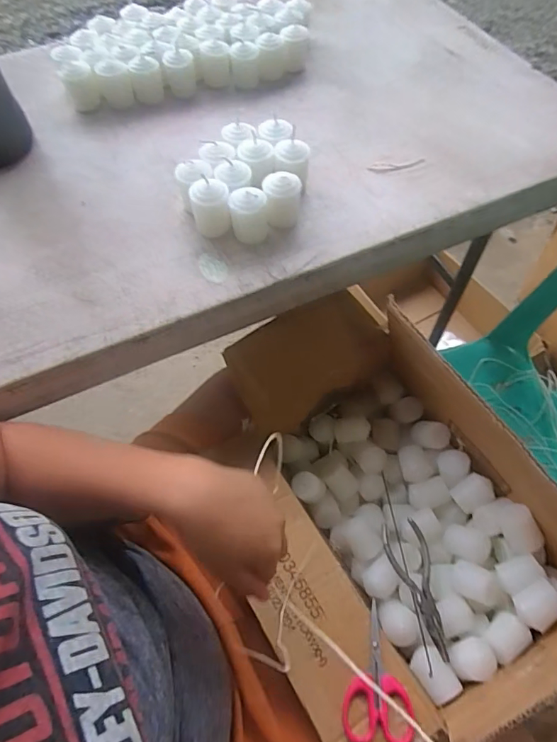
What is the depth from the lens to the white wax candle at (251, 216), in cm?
44.9
